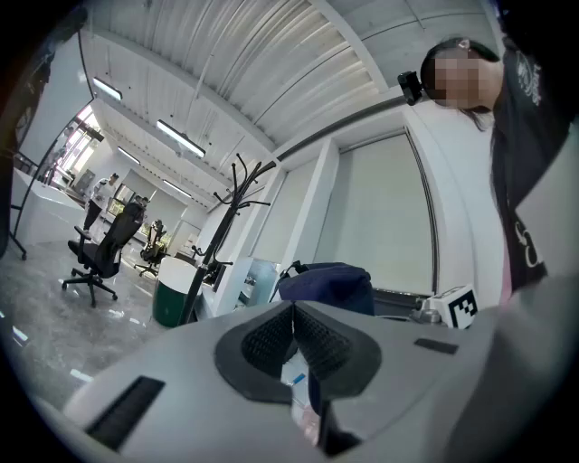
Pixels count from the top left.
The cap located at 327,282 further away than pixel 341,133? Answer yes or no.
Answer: No.
